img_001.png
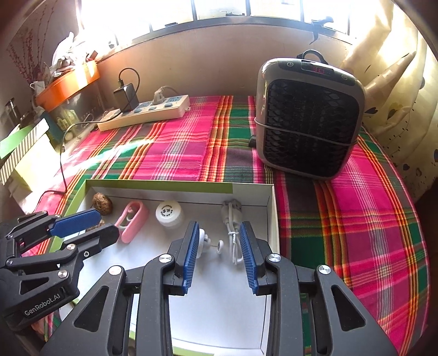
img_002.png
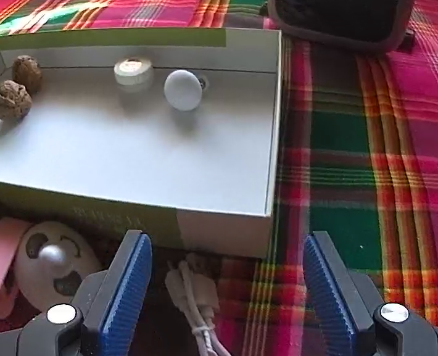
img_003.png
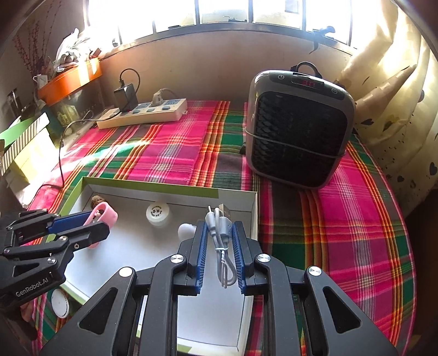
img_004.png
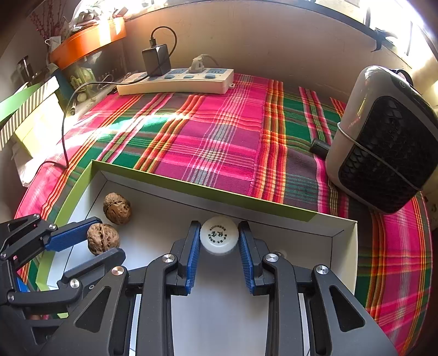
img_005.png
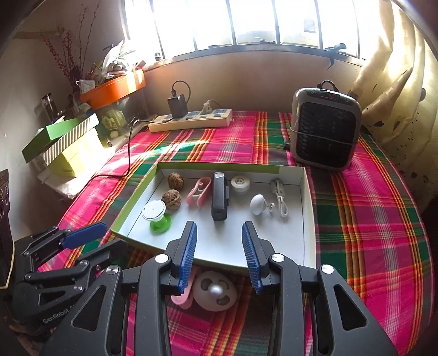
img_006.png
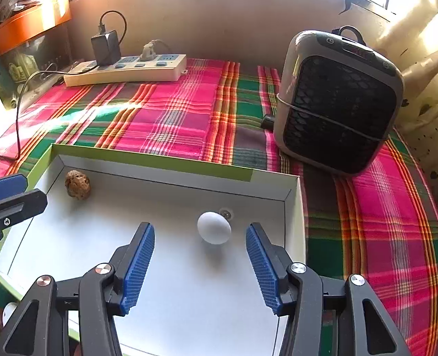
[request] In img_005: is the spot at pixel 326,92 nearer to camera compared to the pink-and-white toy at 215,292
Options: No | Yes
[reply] No
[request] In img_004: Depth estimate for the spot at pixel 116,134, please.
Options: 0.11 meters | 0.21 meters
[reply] 0.21 meters
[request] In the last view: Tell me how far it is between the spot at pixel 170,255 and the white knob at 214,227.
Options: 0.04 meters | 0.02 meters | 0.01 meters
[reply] 0.04 meters
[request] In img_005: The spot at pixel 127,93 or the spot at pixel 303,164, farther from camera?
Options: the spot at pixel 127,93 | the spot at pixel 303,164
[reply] the spot at pixel 127,93
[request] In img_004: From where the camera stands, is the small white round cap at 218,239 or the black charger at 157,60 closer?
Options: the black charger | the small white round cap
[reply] the small white round cap
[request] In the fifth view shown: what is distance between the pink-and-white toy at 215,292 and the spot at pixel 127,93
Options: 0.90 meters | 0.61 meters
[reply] 0.61 meters
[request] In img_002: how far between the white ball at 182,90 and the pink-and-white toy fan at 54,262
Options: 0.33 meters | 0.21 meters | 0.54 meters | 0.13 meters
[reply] 0.13 meters
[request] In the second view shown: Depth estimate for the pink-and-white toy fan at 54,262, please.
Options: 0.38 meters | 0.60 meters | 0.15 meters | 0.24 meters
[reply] 0.15 meters
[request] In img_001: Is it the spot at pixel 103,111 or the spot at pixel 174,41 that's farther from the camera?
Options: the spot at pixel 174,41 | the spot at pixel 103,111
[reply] the spot at pixel 103,111
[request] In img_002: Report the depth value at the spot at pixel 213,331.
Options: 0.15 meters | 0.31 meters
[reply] 0.15 meters
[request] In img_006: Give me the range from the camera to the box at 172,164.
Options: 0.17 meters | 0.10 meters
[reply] 0.17 meters
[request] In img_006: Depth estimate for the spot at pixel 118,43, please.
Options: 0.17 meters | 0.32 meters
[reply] 0.32 meters
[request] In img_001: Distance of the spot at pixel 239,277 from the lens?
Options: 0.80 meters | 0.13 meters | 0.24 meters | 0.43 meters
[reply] 0.13 meters
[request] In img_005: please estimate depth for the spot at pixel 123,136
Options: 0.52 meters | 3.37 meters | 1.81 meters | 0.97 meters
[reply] 0.52 meters
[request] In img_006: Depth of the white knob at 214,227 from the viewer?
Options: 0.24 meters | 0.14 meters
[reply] 0.14 meters
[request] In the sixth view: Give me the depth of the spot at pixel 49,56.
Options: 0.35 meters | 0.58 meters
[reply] 0.35 meters
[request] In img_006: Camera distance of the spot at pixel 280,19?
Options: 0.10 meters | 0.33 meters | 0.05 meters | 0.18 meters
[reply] 0.33 meters
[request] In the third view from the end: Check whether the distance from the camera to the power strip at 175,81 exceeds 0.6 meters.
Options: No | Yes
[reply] No
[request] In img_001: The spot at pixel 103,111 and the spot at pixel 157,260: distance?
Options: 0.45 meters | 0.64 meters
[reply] 0.64 meters
